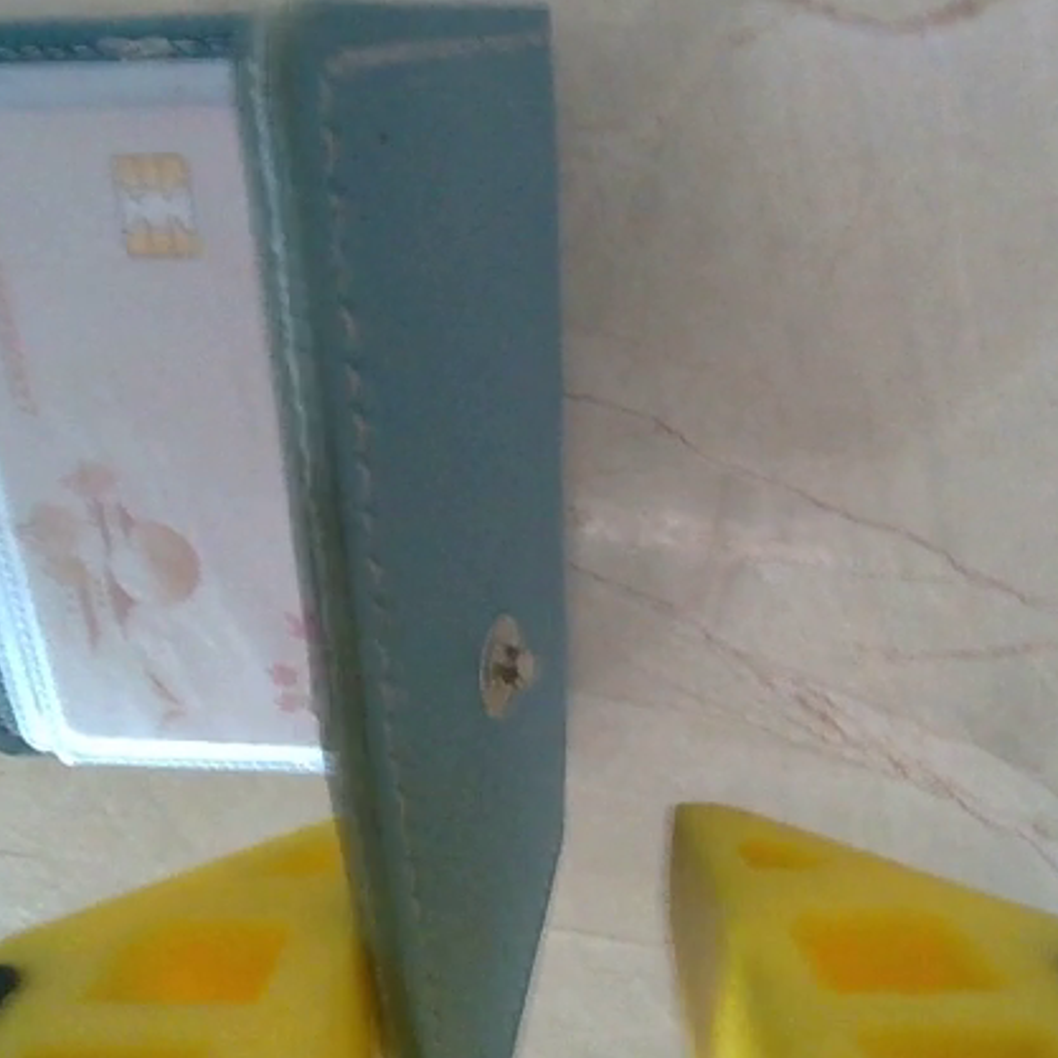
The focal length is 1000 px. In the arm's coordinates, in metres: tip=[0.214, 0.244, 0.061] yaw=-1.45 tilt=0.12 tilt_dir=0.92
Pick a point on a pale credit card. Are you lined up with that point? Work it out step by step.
Pale credit card: at (128, 452)
Where the gripper would land: (536, 856)
Gap right in the picture ≈ -0.054 m
Gap up in the picture ≈ 0.025 m
Picture right, in the arm's axes = (cos(yaw), sin(yaw)) = (cos(-1.45), sin(-1.45)) = (0.121, -0.993)
Picture up, in the arm's axes = (-sin(yaw), cos(yaw)) = (0.993, 0.121)
Move = gap right * picture right + gap up * picture up = -0.054 * (0.121, -0.993) + 0.025 * (0.993, 0.121) = (0.018, 0.057) m
New position = tip + move = (0.214, 0.244) + (0.018, 0.057) = (0.232, 0.301) m
Distance to move = sqrt(0.018^2 + 0.057^2) = 0.060 m
Lined up (within 0.02 m)? 0.060 >= 0.02, so no
